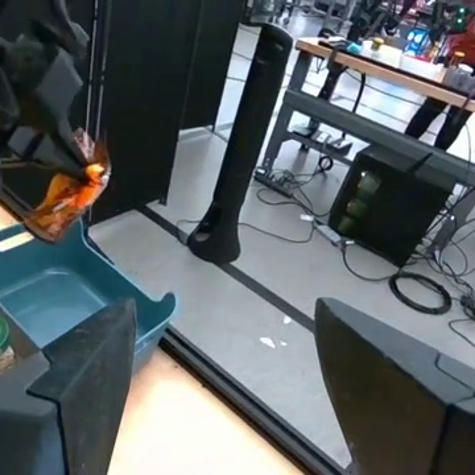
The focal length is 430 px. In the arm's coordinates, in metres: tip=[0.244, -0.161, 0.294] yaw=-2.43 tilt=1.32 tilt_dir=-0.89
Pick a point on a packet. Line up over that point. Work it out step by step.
Packet: pixel (73, 194)
Spot straight below the gripper: below the picture
Error right in the picture ~ -0.096 m
Error up in the picture ~ 0.262 m
Picture right, in the arm's axes = (cos(yaw), sin(yaw)) = (cos(-2.43), sin(-2.43)) = (-0.757, -0.653)
Picture up, in the arm's axes = (-sin(yaw), cos(yaw)) = (0.653, -0.757)
Move = error right * picture right + error up * picture up = -0.096 * (-0.757, -0.653) + 0.262 * (0.653, -0.757) = (0.244, -0.136) m
Target = tip + move = (0.244, -0.161) + (0.244, -0.136) = (0.488, -0.297) m
Distance to move = sqrt(0.244**2 + (-0.136)**2) = 0.279 m
Already lined up (within 0.02 m)? 0.279 >= 0.02, so no
